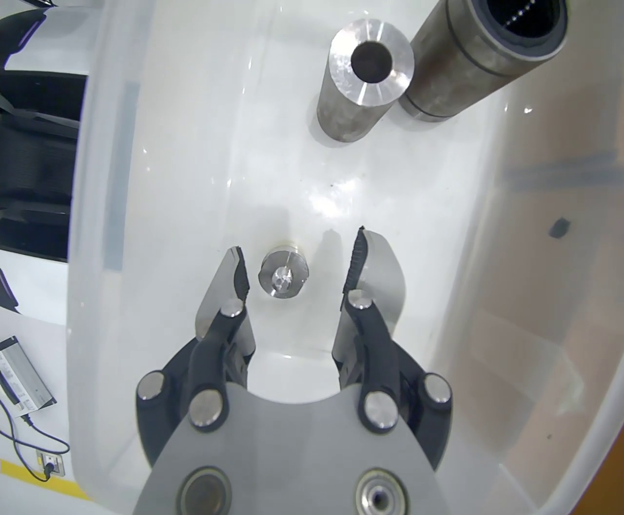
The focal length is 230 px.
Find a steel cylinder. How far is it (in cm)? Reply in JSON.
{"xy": [369, 69], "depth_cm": 10.4}
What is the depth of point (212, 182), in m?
0.15
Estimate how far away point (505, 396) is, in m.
0.12
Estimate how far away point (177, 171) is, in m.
0.15
